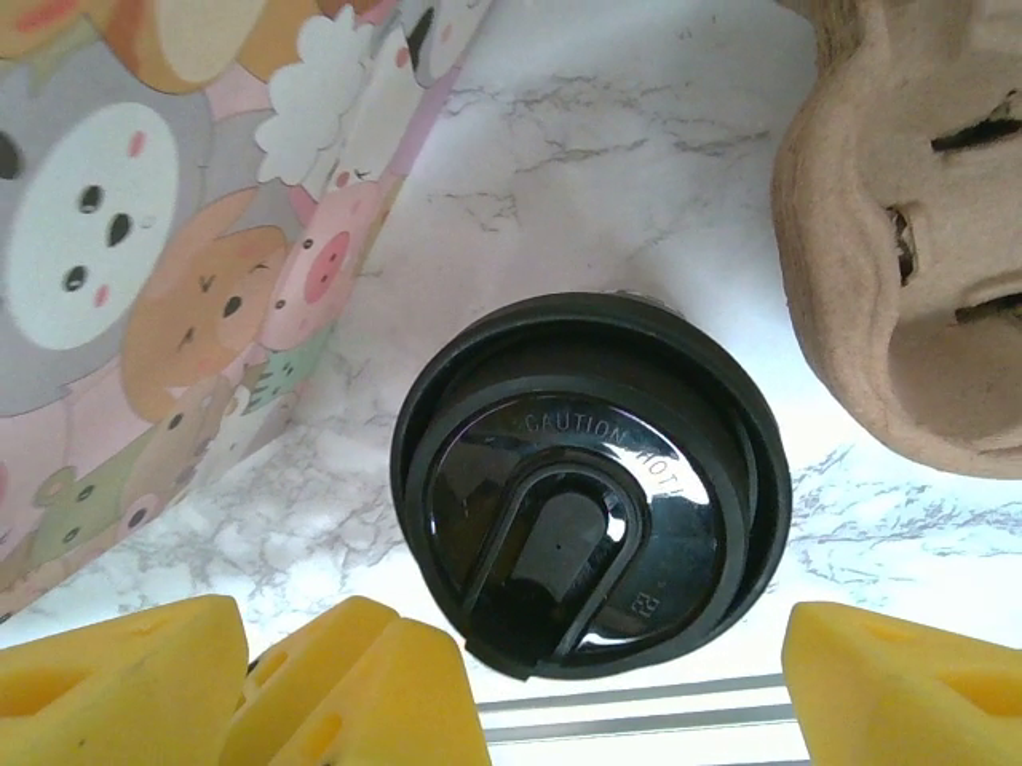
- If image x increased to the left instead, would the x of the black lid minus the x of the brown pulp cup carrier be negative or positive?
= positive
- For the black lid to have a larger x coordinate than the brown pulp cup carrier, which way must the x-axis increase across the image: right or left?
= left
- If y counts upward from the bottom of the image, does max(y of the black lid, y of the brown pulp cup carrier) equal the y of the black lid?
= no
